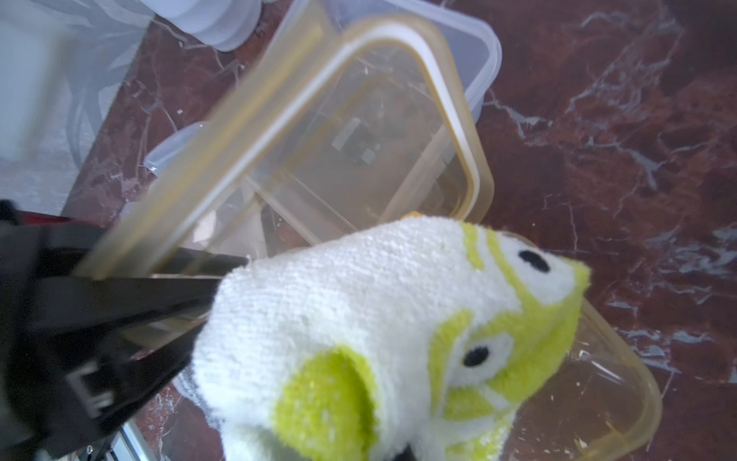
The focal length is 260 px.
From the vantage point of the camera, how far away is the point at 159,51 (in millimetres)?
395

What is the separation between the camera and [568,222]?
19.3 centimetres

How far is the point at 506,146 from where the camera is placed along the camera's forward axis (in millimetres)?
213

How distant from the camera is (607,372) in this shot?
17.5 centimetres

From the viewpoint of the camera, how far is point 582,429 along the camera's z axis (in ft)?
0.579

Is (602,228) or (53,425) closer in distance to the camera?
(53,425)

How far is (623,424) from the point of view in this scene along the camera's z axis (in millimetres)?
170

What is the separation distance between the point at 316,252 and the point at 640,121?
256mm

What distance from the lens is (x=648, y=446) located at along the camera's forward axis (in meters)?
0.164

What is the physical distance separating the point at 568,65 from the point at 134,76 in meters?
0.572

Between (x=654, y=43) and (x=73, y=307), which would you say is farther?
(x=654, y=43)

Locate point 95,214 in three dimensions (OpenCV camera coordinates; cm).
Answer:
(-41.1, -2.5, 40.2)

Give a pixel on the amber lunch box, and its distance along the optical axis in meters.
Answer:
[598, 398], 0.175 meters

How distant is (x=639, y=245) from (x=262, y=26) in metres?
0.428

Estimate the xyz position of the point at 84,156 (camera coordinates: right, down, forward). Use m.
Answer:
(-0.521, -0.134, 0.489)

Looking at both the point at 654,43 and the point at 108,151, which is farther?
the point at 108,151

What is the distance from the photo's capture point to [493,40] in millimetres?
159

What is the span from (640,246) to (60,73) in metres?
0.763
